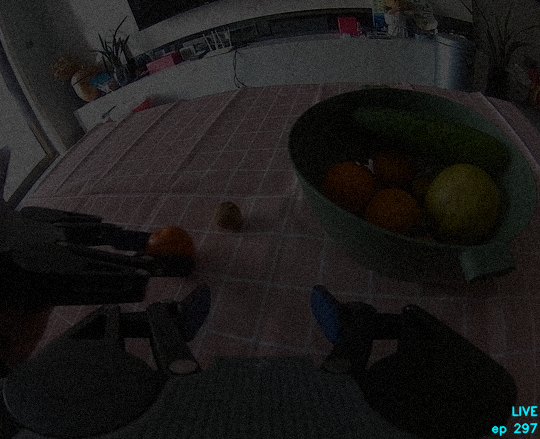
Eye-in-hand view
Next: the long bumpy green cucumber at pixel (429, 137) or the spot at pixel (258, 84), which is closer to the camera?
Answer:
Going with the long bumpy green cucumber at pixel (429, 137).
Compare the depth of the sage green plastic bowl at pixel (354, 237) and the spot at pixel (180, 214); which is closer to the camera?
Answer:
The sage green plastic bowl at pixel (354, 237) is closer to the camera.
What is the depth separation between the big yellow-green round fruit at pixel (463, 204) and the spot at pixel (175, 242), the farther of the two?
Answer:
5.6 cm farther.
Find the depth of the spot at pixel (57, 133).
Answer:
Looks like 198.4 cm.
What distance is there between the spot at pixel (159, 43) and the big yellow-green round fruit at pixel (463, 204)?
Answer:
Estimated: 228.9 cm.
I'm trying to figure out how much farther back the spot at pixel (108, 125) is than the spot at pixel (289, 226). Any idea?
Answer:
By about 40.2 cm.
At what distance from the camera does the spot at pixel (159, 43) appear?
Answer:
It's 164.0 cm away.
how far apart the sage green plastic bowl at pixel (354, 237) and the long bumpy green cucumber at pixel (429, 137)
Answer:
Around 12.6 cm.
